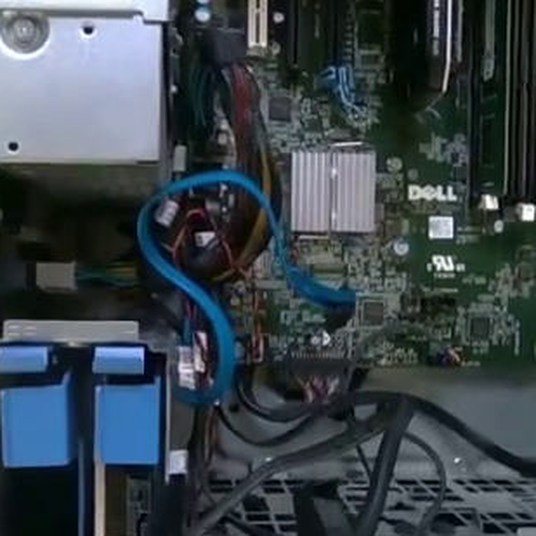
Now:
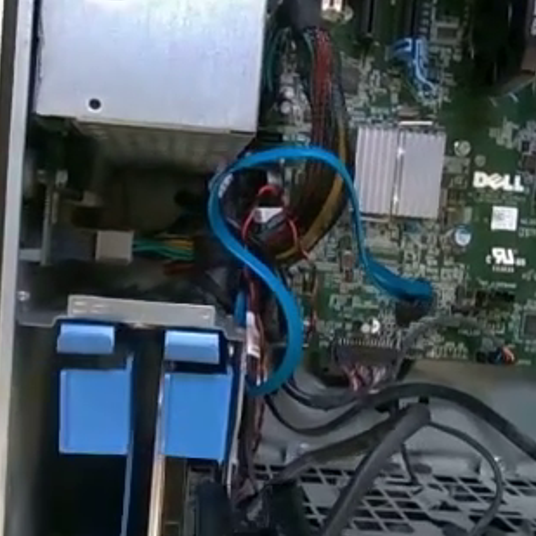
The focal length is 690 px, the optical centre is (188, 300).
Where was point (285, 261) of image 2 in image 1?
[226, 281]
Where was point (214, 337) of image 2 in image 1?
[140, 350]
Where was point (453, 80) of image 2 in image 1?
[380, 102]
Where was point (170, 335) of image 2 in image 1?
[99, 351]
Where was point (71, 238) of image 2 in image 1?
[13, 270]
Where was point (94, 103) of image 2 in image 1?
[12, 145]
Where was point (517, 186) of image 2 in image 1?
[450, 196]
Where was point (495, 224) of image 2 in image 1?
[432, 233]
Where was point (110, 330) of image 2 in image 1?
[44, 350]
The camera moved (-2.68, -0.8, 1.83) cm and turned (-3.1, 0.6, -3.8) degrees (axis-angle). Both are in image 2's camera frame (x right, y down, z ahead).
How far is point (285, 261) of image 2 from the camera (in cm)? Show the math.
Match in image 1: (226, 281)
Lens distortion: small
Corrected for the turn = (226, 281) rotated by (3.1, -0.6, 3.8) degrees = (221, 246)
Shift in x = 221 - 285 = -64 px
Pixels from centre = 221 - 188 = 33 px
Depth = (focal length * move right - pixels from centre * move ahead) / shift = (690 * (-2.68) - 33 * 1.83) / (-64) = (-1849.2 - 60.39) / (-64) = -1909.59 / (-64) = 29.8 cm
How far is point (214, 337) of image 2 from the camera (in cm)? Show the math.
Match in image 1: (140, 350)
Lens distortion: small
Corrected for the turn = (140, 350) rotated by (3.1, -0.6, 3.8) degrees = (131, 309)
Shift in x = 131 - 214 = -83 px
Pixels from centre = 131 - 188 = -57 px
Depth = (focal length * move right - pixels from centre * move ahead) / shift = (690 * (-2.68) - (-57) * 1.83) / (-83) = (-1849.2 - (-104.31)) / (-83) = -1744.89 / (-83) = 21.0 cm
